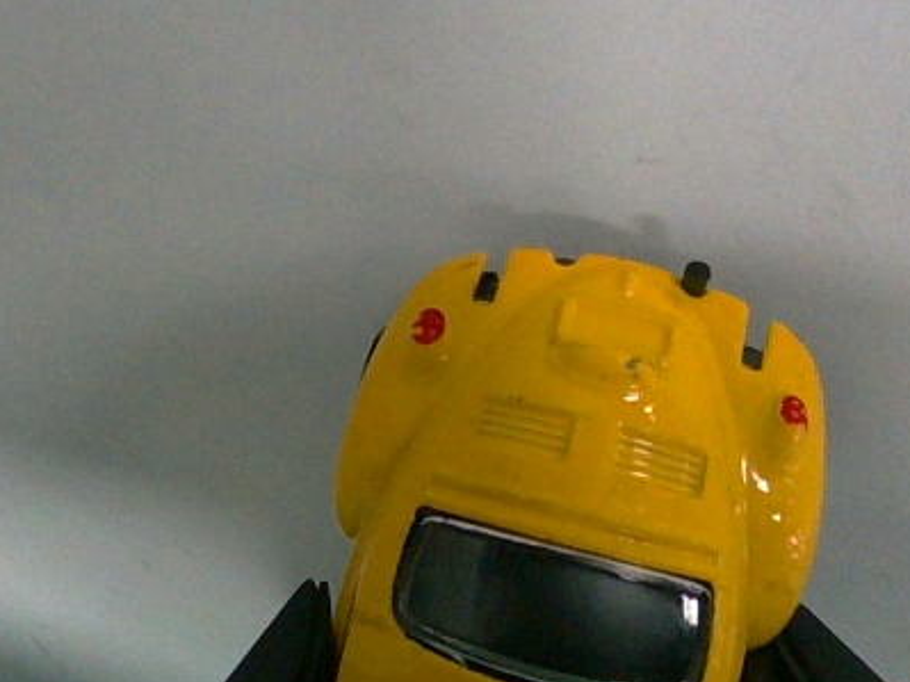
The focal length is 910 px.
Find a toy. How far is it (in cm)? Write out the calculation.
Position in the image: (582, 477)
Opposite edges: (344, 582), (795, 608)
Apparent size = √((795 - 344)² + (608 - 582)²) = 452 px
Real size ≈ 3.9 cm
Distance from the camera = focal length × real size / apparent size = 910 × 3.9 / 452 = 7.9 cm
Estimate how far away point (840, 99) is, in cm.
8.1
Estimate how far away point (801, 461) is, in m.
0.077
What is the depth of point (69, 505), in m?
0.149
